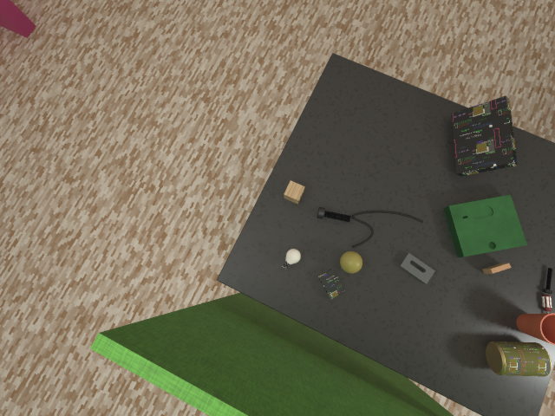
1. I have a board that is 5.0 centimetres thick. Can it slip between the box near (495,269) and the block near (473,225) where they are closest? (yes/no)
No
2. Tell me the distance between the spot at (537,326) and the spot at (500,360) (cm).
11.3 centimetres
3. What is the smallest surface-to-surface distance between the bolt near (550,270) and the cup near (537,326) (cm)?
6.7 centimetres
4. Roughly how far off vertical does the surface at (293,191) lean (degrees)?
90°
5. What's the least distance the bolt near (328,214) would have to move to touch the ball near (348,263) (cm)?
7.8 centimetres
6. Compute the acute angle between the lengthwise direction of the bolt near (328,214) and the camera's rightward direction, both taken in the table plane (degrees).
12°
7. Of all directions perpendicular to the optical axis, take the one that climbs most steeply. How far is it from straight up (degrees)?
78°
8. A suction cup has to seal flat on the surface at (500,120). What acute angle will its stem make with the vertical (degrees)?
48°
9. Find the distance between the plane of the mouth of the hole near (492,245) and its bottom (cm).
1.0 centimetres
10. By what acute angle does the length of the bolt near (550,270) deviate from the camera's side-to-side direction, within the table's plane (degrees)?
74°
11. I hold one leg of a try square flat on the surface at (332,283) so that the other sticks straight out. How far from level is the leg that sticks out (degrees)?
90°
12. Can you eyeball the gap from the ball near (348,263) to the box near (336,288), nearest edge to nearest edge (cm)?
2.1 centimetres
